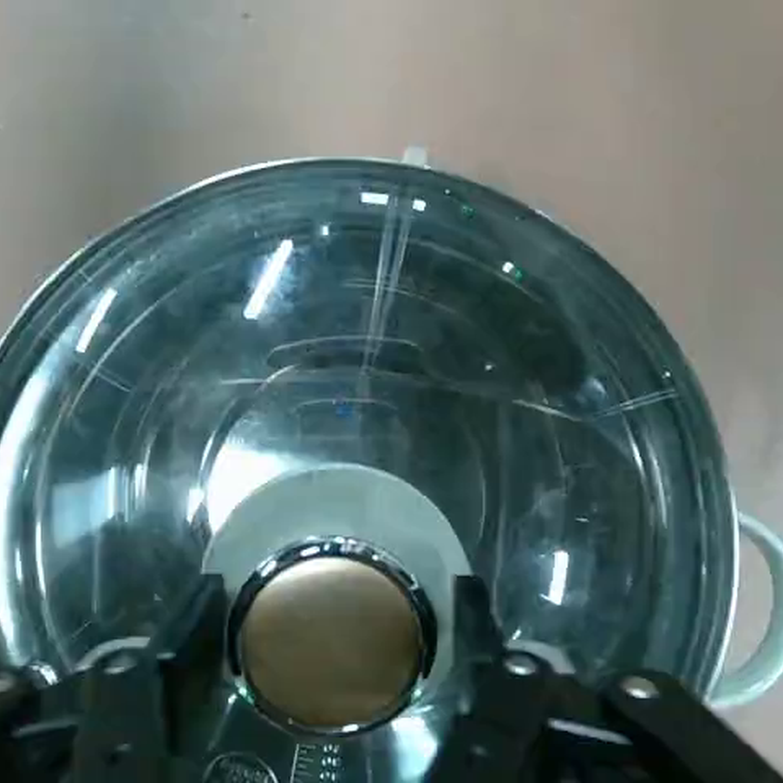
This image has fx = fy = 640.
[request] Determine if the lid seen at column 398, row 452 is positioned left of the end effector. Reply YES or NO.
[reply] NO
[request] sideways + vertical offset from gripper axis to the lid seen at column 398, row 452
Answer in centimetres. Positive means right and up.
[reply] [1.5, 2.6]
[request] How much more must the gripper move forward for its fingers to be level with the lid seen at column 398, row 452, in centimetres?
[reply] 6.1
